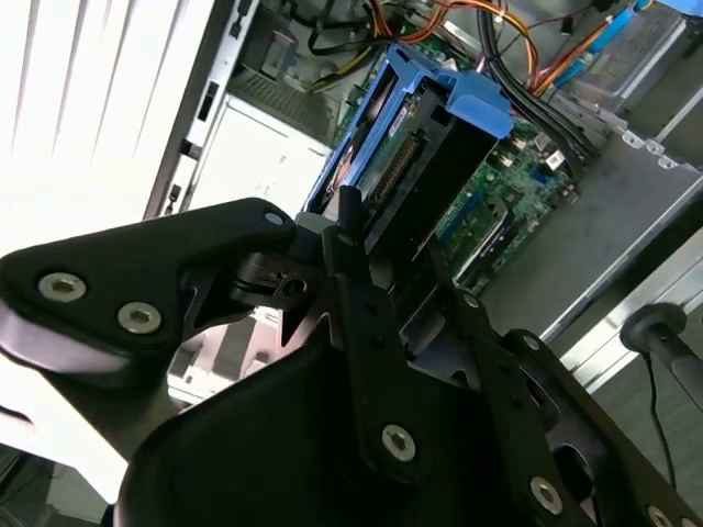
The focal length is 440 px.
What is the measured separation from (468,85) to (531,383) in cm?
8.3

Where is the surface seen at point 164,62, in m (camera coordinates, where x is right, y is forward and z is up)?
(-0.122, 0.282, 0.130)

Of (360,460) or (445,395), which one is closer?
(360,460)

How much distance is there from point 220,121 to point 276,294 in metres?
0.221

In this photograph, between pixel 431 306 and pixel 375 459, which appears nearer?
pixel 375 459

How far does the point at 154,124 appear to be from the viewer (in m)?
0.281

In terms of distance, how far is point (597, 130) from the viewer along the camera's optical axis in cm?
44.0

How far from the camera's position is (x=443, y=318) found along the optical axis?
0.396 feet

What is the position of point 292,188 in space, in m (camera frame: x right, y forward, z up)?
(-0.042, 0.317, 0.053)

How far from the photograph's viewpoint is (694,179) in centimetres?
30.3

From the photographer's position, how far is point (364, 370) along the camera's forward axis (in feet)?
0.247

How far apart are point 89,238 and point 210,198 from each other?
0.836ft

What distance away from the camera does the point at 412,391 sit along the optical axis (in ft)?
0.251

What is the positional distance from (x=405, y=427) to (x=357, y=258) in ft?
0.164

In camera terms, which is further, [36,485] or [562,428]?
[36,485]

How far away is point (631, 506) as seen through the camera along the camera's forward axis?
8.0 centimetres

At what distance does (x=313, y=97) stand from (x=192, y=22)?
0.151m

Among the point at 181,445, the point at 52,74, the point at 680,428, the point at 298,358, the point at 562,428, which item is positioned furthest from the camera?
the point at 680,428

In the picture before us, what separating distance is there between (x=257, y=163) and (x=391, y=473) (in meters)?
0.276

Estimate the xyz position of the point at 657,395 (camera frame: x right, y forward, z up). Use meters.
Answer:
(1.334, 1.869, -0.587)

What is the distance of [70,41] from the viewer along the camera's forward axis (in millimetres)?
411

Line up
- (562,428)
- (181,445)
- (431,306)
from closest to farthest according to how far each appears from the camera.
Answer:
(181,445) < (562,428) < (431,306)

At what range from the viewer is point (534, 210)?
1.555 feet
